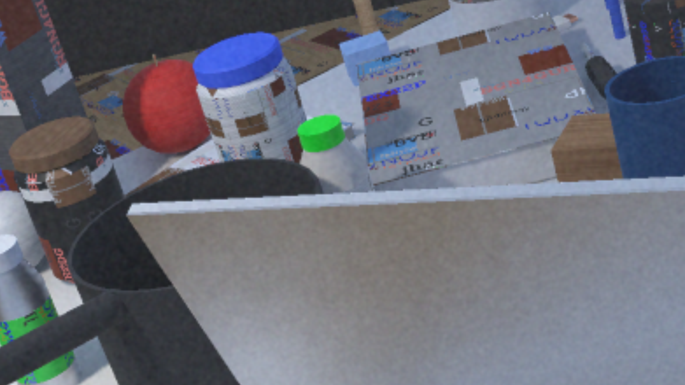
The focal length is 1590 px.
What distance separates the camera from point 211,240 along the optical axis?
30.59 inches

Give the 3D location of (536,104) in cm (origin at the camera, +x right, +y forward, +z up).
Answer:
(14.3, 119.2, 6.5)

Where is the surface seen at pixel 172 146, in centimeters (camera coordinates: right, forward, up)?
(-14.5, 135.1, 4.0)

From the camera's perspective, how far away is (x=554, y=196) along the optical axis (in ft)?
2.23

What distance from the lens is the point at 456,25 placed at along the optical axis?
1.43 metres

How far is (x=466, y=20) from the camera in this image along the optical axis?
4.622ft

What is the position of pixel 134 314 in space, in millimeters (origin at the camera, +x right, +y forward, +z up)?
(-126, 956, -74)

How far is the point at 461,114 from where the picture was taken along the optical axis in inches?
47.70

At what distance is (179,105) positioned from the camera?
133.3cm

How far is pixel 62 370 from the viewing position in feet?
3.45

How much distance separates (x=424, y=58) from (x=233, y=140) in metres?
0.27

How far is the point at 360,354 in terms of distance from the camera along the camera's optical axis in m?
0.81

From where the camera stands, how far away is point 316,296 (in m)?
0.79
